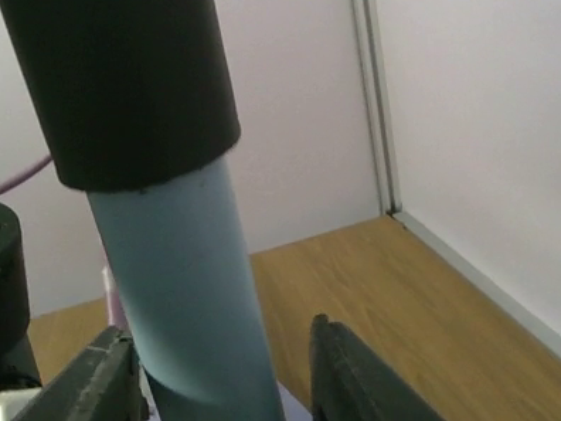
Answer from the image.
> For this image, determine the depth of pixel (473, 413).
53.7 cm
> For this image, determine the depth of pixel (72, 248).
83.7 cm
> For this image, determine the depth of pixel (463, 387).
56.4 cm
> For this image, determine the depth of pixel (462, 281).
71.7 cm
